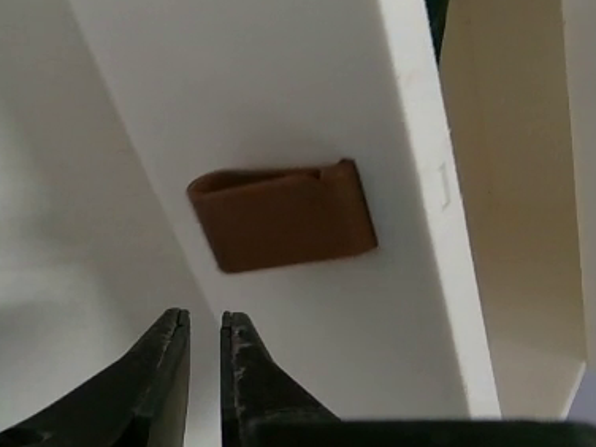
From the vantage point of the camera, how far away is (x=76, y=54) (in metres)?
0.220

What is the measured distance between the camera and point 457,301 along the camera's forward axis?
0.130 meters

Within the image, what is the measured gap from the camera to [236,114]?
12.6 centimetres

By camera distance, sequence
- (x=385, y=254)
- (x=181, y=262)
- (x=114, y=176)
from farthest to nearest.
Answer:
(x=181, y=262), (x=114, y=176), (x=385, y=254)

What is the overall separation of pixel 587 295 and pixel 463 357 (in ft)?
0.276

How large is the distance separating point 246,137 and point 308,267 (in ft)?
0.106

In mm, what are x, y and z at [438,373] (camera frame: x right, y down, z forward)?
(31, 33, 140)

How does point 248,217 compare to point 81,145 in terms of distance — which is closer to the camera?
point 248,217

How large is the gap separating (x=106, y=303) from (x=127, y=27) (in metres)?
0.137

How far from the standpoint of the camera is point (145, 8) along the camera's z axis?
0.124 metres

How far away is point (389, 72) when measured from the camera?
0.107m

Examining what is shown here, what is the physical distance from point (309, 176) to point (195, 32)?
35 mm

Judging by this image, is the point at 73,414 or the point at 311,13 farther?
the point at 311,13

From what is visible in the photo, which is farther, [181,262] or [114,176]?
[181,262]

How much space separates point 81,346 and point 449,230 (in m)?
0.161

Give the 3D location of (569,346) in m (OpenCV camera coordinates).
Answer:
(0.094, 0.043, 0.226)

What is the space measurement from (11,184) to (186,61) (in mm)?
109

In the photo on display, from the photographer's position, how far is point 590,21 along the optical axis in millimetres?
166

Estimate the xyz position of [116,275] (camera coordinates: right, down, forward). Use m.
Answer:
(-0.072, 0.020, 0.240)

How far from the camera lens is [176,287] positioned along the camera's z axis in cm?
26.8

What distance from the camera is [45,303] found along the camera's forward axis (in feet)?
0.706

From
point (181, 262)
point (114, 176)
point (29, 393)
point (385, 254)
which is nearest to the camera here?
point (385, 254)

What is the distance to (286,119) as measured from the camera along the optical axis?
0.121 metres
